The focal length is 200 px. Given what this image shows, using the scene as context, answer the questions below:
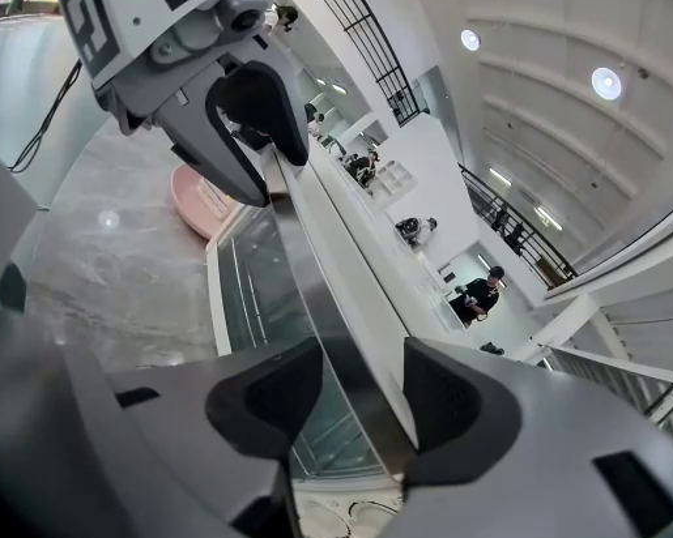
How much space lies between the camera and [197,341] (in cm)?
24.1

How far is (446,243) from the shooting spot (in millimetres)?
3111

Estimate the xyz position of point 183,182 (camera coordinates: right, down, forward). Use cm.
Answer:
(-31.5, -16.3, 33.2)

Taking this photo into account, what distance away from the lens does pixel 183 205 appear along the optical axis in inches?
12.09

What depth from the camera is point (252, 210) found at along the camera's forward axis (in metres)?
0.26

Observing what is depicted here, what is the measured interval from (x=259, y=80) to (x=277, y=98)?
0.77 inches

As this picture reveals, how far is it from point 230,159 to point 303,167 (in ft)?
0.23

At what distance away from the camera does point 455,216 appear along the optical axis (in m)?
3.09

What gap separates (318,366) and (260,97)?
187 millimetres

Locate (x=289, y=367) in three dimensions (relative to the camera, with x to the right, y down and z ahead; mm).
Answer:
(-18, 37, 71)

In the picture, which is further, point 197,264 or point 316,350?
point 197,264

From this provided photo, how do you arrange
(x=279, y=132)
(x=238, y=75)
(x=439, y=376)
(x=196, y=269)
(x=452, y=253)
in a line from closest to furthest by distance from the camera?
(x=439, y=376) → (x=238, y=75) → (x=279, y=132) → (x=196, y=269) → (x=452, y=253)

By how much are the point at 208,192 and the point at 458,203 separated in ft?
12.60

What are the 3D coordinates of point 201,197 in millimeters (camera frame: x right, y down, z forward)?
(-286, -140, 365)

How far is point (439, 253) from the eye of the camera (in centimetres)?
314.6

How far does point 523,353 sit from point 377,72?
5934 millimetres

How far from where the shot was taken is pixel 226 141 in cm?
10.0

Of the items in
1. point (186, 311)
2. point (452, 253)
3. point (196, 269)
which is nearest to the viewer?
point (186, 311)

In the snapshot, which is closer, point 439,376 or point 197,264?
point 439,376

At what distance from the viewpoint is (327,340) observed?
0.318ft

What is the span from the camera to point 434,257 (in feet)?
10.46

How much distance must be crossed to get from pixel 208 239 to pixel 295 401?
36.3cm

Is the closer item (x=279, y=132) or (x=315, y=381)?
(x=315, y=381)
